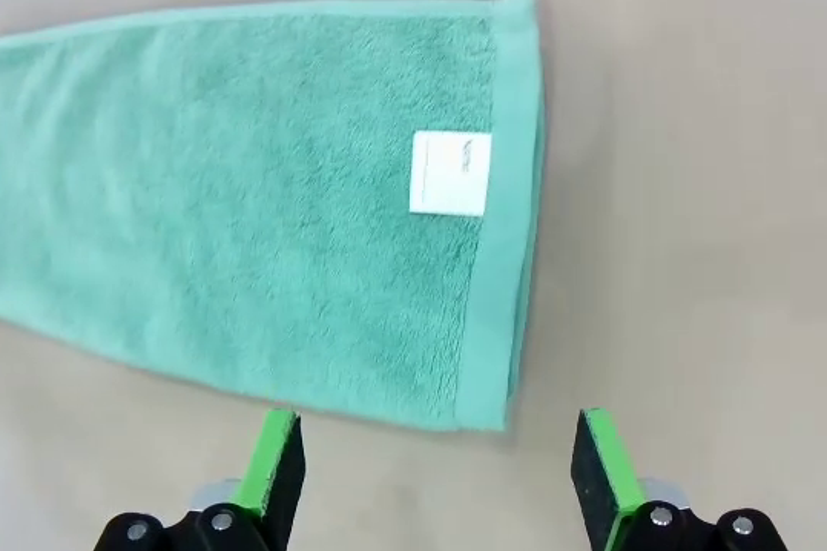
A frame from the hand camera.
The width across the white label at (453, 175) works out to 3.1 cm.
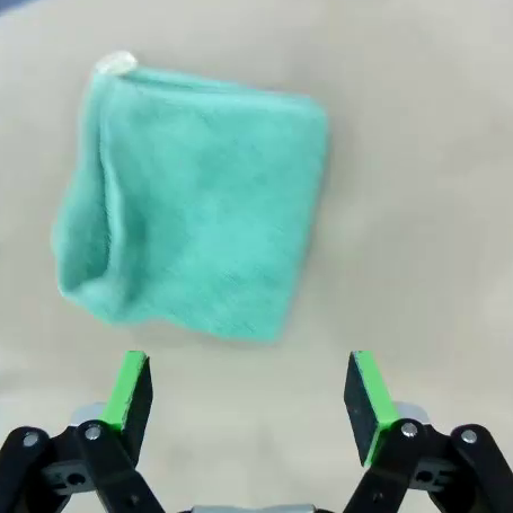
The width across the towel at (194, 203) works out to 16.9 cm.
